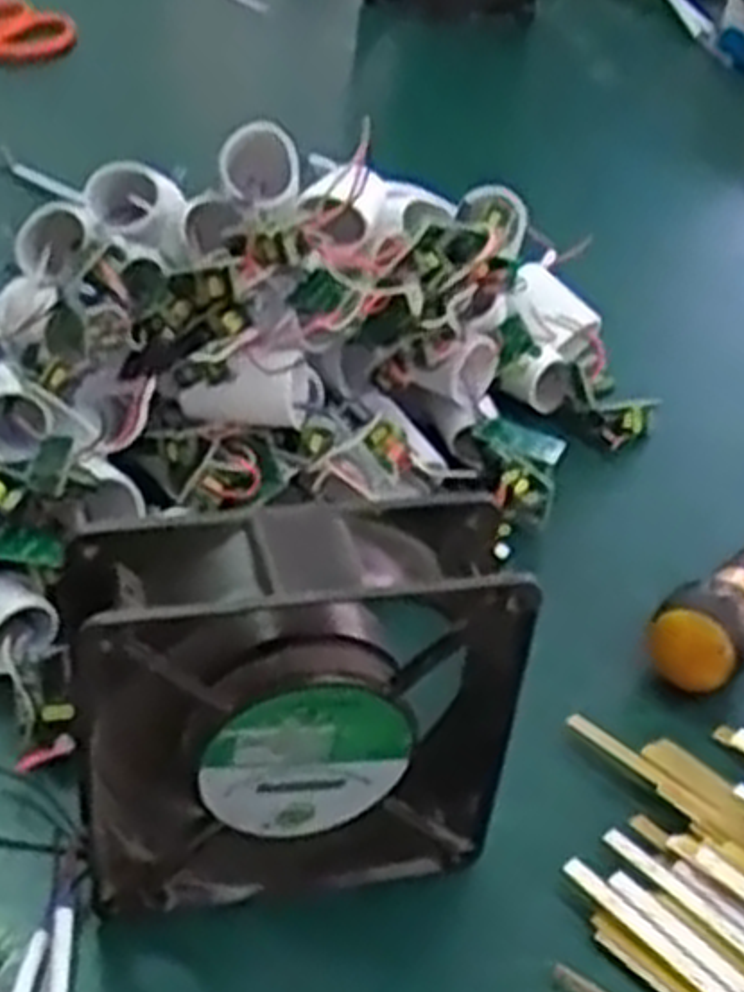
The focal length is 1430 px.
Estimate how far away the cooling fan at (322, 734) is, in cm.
40.7
